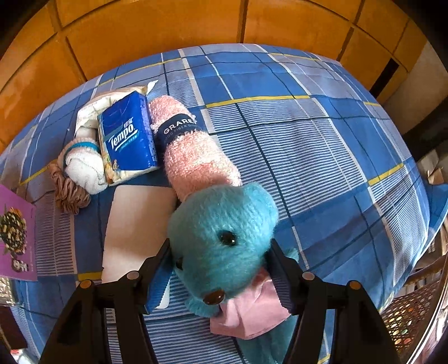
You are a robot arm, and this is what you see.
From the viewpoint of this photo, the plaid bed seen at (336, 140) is 0.177 m away.
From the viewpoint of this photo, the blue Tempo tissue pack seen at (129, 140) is 0.119 m away.
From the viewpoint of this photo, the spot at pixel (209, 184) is 0.115 m away.
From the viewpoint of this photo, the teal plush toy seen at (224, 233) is 0.087 m away.
